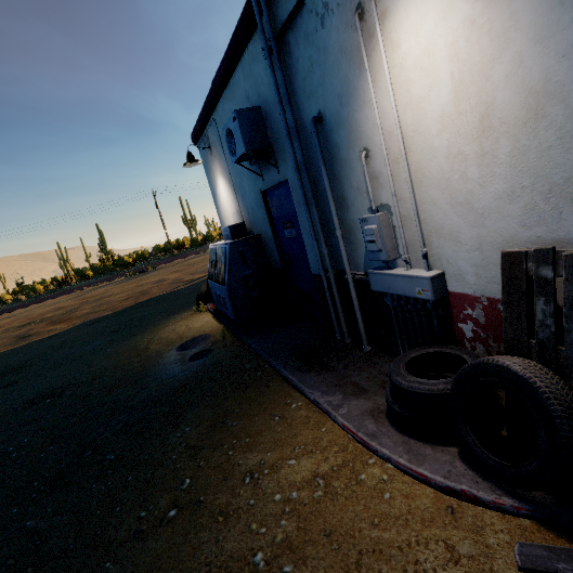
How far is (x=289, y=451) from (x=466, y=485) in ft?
4.20

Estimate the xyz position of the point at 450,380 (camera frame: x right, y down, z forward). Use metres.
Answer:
(1.09, 0.62, 2.39)

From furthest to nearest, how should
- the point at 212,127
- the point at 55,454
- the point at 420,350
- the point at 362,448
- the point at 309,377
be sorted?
the point at 212,127 > the point at 55,454 > the point at 309,377 > the point at 420,350 > the point at 362,448

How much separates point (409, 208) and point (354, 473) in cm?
205

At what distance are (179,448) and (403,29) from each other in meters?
3.93

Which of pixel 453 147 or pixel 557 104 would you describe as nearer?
pixel 557 104

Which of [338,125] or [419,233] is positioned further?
[338,125]

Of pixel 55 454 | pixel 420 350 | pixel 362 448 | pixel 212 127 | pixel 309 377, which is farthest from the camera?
pixel 212 127

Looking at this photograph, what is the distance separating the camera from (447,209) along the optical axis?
2548 millimetres

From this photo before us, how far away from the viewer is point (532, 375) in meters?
1.85

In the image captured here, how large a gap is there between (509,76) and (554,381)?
5.35 ft

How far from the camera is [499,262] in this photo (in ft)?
7.65

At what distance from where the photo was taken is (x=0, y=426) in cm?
555

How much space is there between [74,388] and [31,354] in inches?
216

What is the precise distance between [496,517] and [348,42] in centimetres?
345

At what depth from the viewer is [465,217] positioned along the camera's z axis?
244 centimetres

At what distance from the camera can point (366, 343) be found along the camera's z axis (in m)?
4.03

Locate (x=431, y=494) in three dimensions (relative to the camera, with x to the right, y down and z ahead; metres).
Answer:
(0.86, 1.24, 2.16)

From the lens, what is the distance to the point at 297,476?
2.55 m

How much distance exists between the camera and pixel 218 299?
7531 mm

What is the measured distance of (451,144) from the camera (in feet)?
7.70

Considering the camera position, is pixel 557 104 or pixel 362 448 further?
pixel 362 448

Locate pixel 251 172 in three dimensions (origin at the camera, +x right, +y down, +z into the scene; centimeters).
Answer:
(-60, -195, 583)
